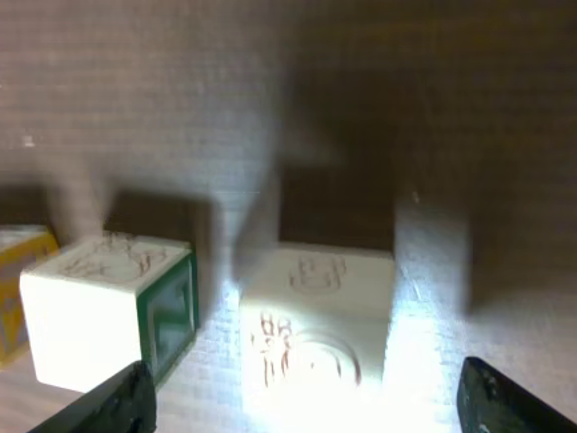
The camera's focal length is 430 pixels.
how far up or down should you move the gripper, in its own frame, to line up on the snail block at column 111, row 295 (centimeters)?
Up 2.2cm.
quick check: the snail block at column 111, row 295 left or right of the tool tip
Left.
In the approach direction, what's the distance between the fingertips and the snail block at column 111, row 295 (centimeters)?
0.6cm.
